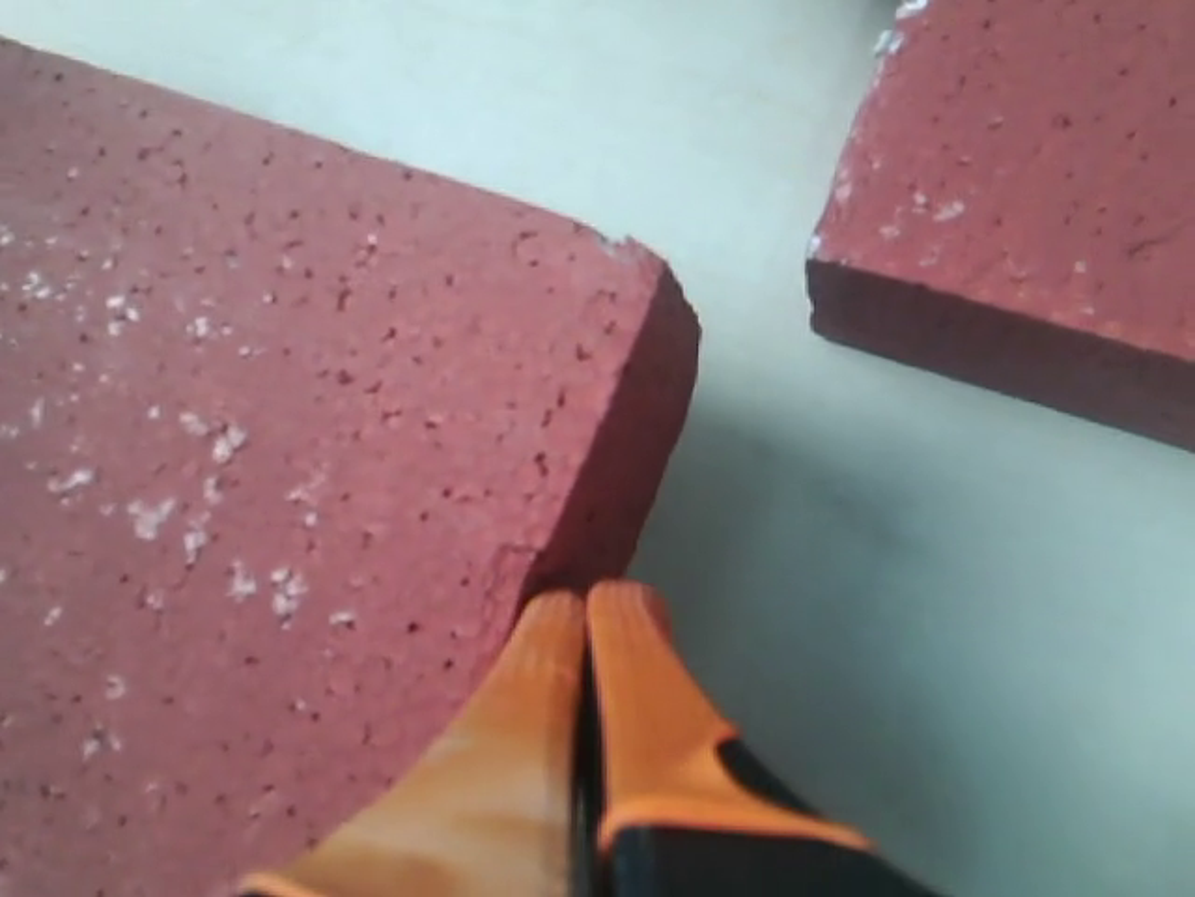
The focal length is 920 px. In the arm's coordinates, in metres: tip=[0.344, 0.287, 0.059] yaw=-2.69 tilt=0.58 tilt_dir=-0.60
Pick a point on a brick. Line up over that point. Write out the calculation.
Brick: at (338, 400)
Where the gripper would land: (694, 614)
Error right in the picture ≈ -0.035 m
Error up in the picture ≈ 0.034 m
Picture right, in the arm's axes = (cos(yaw), sin(yaw)) = (cos(-2.69), sin(-2.69)) = (-0.900, -0.436)
Picture up, in the arm's axes = (-sin(yaw), cos(yaw)) = (0.436, -0.900)
Move = error right * picture right + error up * picture up = -0.035 * (-0.900, -0.436) + 0.034 * (0.436, -0.900) = (0.046, -0.015) m
Goal = tip + move = (0.344, 0.287) + (0.046, -0.015) = (0.390, 0.272) m
Distance to move = sqrt(0.046^2 + (-0.015)^2) = 0.048 m
Lined up to begin with (within 0.02 m)? 0.048 >= 0.02, so no
